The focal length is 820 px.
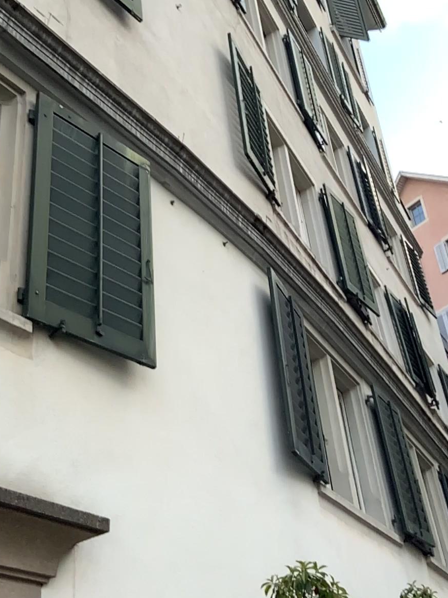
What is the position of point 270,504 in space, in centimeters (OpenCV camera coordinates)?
(28, 123, 491)

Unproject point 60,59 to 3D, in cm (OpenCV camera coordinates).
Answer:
(-87, -128, 444)

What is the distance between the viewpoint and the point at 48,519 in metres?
3.11

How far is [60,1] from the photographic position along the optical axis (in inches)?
193

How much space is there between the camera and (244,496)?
4.64m

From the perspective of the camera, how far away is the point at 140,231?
14.8 feet

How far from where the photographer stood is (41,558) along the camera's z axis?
308cm

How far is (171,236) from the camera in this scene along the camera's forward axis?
4.89 meters

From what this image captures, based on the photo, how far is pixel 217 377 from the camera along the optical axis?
4800mm

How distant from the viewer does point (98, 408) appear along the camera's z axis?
3.76m

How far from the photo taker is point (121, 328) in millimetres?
3985
